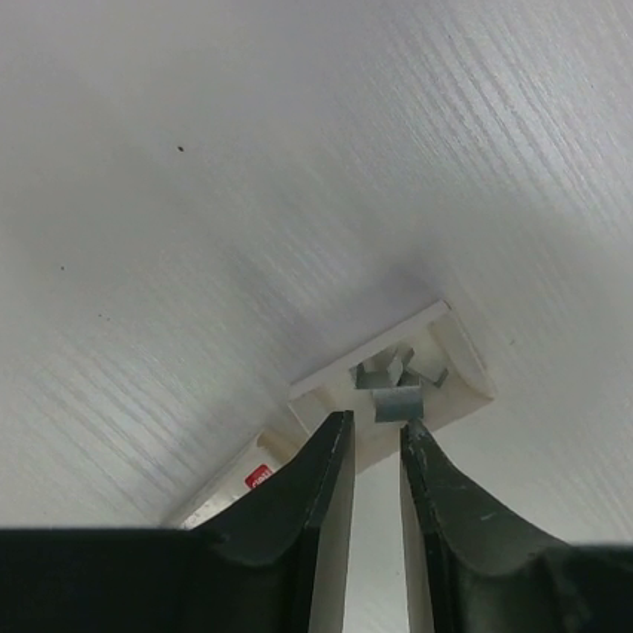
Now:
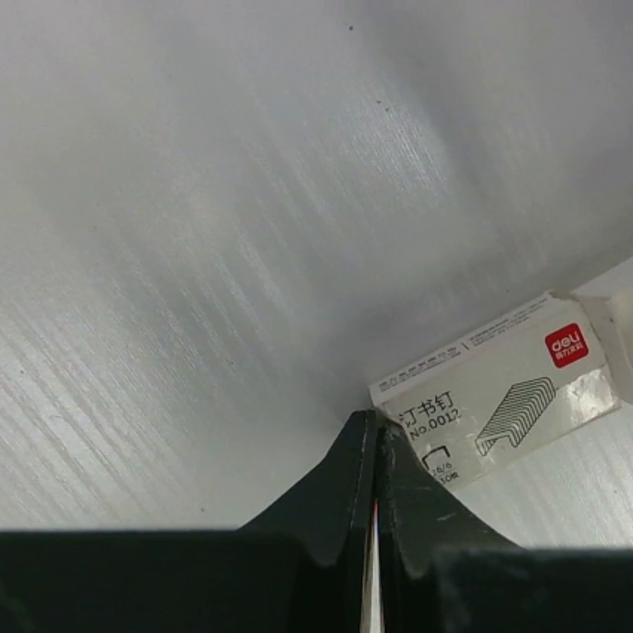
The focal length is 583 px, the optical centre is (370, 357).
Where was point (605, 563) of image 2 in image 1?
on the gripper
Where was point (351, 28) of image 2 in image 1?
[60, 268]
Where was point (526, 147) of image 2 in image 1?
[228, 326]
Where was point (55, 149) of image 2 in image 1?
out of view
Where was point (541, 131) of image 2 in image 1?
[237, 312]
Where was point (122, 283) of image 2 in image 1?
out of view
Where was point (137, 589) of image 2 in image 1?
on the gripper
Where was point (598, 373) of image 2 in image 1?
hidden
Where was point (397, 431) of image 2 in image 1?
on the gripper
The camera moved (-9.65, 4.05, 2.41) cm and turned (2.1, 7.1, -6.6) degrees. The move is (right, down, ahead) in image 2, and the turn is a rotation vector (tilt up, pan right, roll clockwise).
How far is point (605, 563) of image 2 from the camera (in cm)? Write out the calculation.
Match in image 1: it moves with the camera, so can't triangulate
Depth ≈ 3.2 cm
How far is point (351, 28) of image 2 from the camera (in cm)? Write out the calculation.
Match in image 1: (60, 268)
Lens distortion: small
Corrected for the turn = (60, 268) rotated by (-2.1, -7.1, 6.6) degrees = (-25, 242)
Disparity in x = -25 − 351 = -376 px
Pixels from centre = -25 − 370 = -395 px
Depth = (focal length × move right − pixels from centre × move ahead) ÷ disparity = (583 × (-9.65) − (-395) × 2.41) ÷ (-376) = (-5625.95 − (-951.95)) ÷ (-376) = -4674 ÷ (-376) = 12.4 cm
